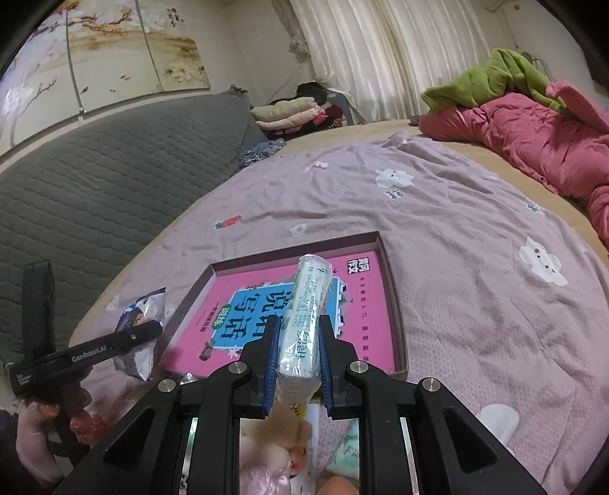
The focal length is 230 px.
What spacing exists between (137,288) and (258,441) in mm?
478

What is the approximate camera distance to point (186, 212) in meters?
0.814

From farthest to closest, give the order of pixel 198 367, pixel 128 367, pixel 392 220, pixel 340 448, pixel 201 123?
pixel 201 123, pixel 392 220, pixel 198 367, pixel 128 367, pixel 340 448

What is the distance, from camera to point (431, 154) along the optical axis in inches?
20.39

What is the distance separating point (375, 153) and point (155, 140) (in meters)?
0.877

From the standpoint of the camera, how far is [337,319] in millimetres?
255

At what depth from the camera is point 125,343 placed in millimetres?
156

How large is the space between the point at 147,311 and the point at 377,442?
0.785 ft

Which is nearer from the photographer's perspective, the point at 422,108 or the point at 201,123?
the point at 201,123

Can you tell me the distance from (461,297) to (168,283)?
1.666ft

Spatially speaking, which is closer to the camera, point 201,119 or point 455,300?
point 455,300

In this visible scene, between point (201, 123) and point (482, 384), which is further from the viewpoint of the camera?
point (201, 123)

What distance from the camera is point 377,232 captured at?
1.066 feet

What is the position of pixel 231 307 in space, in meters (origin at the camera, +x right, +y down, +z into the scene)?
(-0.102, 0.069, 0.330)

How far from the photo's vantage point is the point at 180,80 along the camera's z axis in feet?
3.530

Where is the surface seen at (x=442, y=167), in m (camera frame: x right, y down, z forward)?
(0.341, -0.224, 0.456)

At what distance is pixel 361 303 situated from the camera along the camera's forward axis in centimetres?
26.2

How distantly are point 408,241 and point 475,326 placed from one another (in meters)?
0.165

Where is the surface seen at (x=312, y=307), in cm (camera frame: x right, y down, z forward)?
(0.6, 2.3, 11.8)

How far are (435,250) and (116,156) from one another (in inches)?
38.36

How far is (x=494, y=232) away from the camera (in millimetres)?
265

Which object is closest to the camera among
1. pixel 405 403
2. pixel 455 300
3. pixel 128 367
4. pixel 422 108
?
pixel 405 403

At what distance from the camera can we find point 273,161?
96.0 cm
